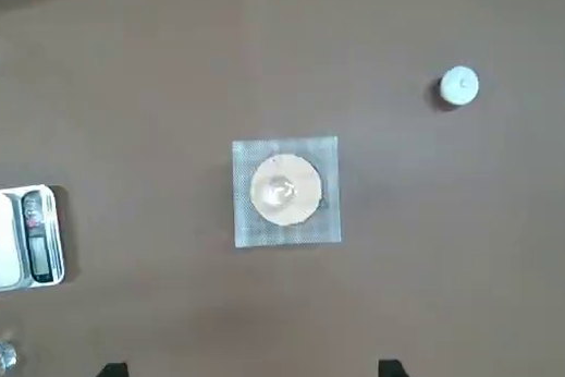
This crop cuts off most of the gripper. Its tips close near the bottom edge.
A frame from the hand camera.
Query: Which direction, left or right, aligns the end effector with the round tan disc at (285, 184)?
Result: For the round tan disc at (285, 184), it's right.
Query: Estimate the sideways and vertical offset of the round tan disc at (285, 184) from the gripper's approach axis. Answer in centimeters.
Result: Move the gripper 1.3 centimeters right and 5.2 centimeters up.
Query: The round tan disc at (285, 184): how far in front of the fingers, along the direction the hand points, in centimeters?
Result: 34.8 centimeters along the approach axis.
